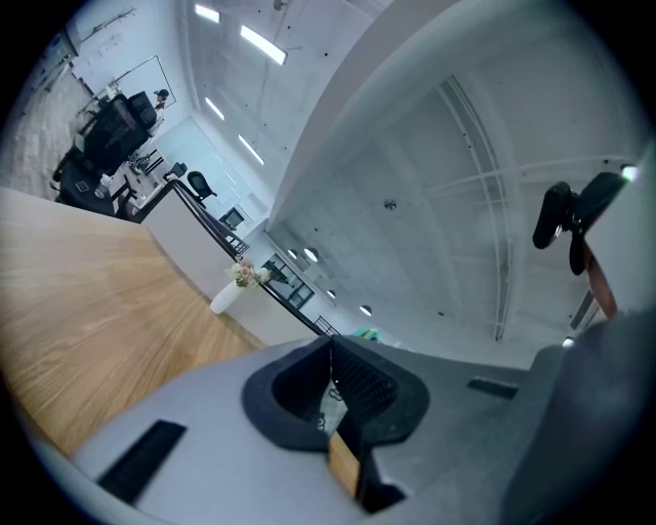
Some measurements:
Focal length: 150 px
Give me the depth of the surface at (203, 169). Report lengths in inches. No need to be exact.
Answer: Roughly 130 inches.
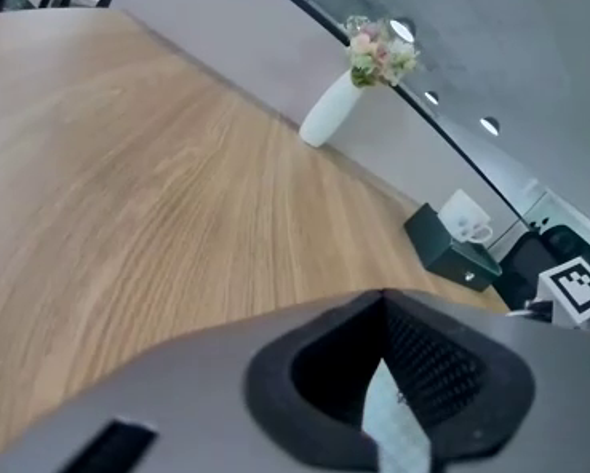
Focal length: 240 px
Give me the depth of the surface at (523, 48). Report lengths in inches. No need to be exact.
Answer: Roughly 65 inches.
